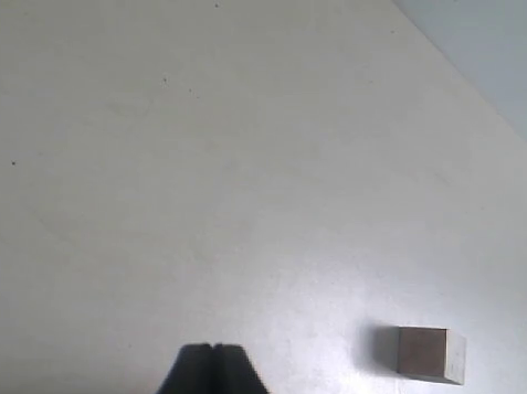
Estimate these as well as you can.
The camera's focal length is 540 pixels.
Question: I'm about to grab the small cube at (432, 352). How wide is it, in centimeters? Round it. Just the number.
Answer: 5

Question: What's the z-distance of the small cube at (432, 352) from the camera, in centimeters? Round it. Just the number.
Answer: 44

